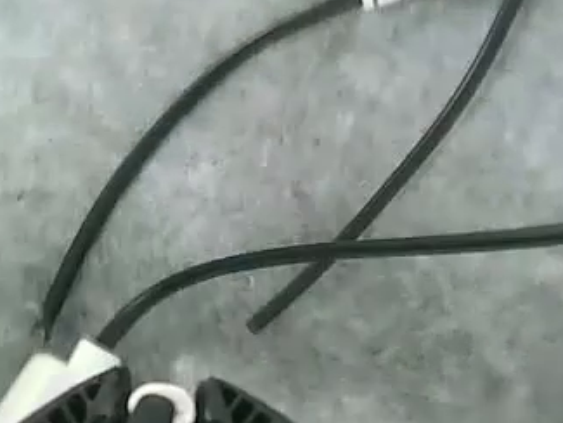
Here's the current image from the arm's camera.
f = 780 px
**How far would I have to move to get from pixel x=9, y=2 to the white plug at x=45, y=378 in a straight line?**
about 4.2in

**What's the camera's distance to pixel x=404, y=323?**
about 7.9in

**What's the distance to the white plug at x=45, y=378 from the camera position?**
about 7.5in

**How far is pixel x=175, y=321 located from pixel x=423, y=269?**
about 2.6in

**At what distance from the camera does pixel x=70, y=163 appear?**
about 8.3in

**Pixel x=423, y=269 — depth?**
about 8.0in

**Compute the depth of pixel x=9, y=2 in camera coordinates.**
about 8.6in

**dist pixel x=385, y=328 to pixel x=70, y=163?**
about 3.7in

